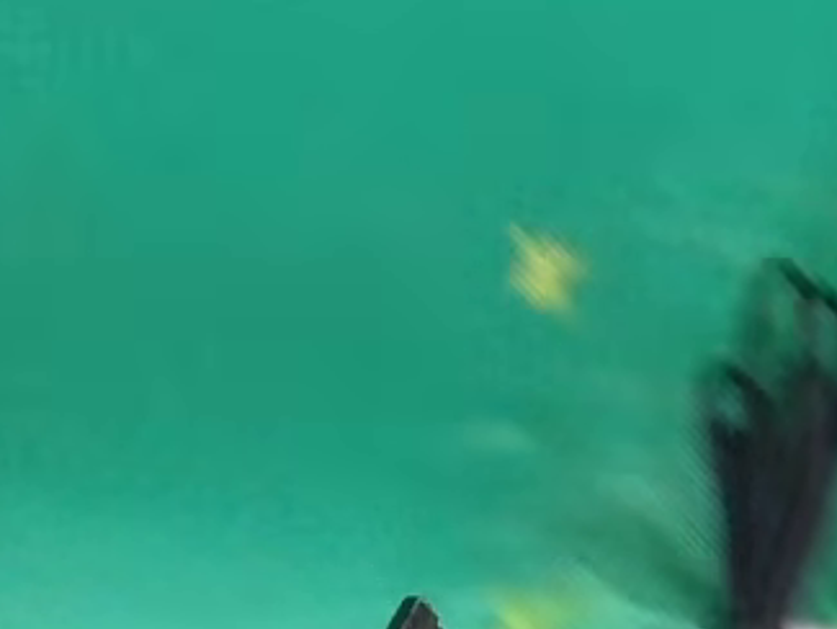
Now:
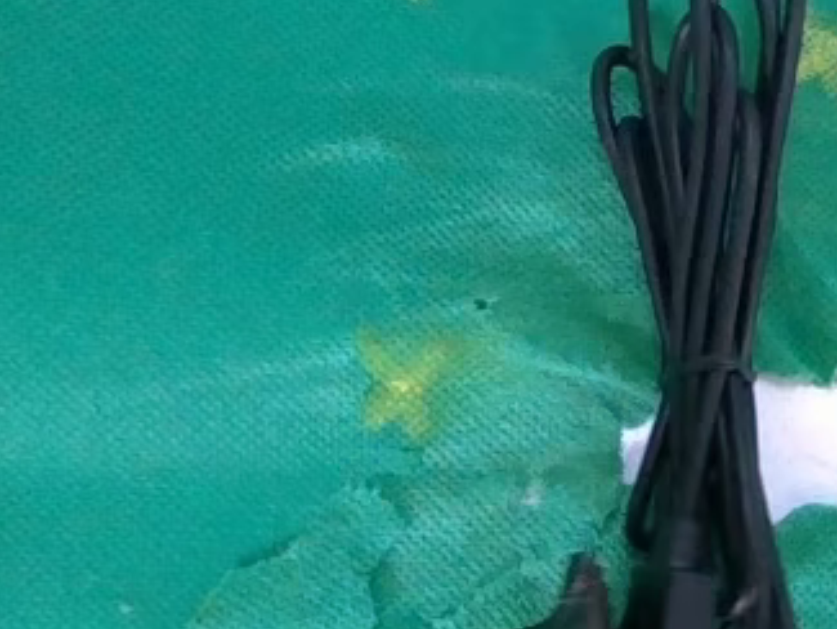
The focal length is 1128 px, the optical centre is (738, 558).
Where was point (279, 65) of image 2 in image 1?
[447, 366]
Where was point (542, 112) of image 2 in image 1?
[649, 408]
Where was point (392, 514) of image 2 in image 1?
out of view
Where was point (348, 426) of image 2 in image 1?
out of view
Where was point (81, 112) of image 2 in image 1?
[294, 397]
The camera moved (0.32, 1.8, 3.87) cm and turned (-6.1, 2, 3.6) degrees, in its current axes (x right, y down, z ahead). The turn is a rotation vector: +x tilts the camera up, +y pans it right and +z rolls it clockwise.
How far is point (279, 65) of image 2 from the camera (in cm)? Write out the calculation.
Same point in image 1: (447, 366)
Lens distortion: small
Without the rotation = (447, 366) rotated by (6.1, -2, -3.6) degrees = (381, 258)
Disparity in y = 258 - 65 = 193 px
Pixels from centre = 258 - 558 = -300 px
Depth = (focal length · move down - pixels from centre · move ahead) / disparity = (1128 · 1.8 - (-300) · 3.87) / 193 = (2030.4 - (-1161)) / 193 = 3191.4 / 193 = 16.5 cm
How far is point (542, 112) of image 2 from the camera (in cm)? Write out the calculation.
Same point in image 1: (649, 408)
Lens distortion: small
Without the rotation = (649, 408) rotated by (6.1, -2, -3.6) degrees = (594, 290)
Disparity in y = 290 - 112 = 178 px
Pixels from centre = 290 - 558 = -268 px
Depth = (focal length · move down - pixels from centre · move ahead) / disparity = (1128 · 1.8 - (-268) · 3.87) / 178 = (2030.4 - (-1037.16)) / 178 = 3067.56 / 178 = 17.2 cm
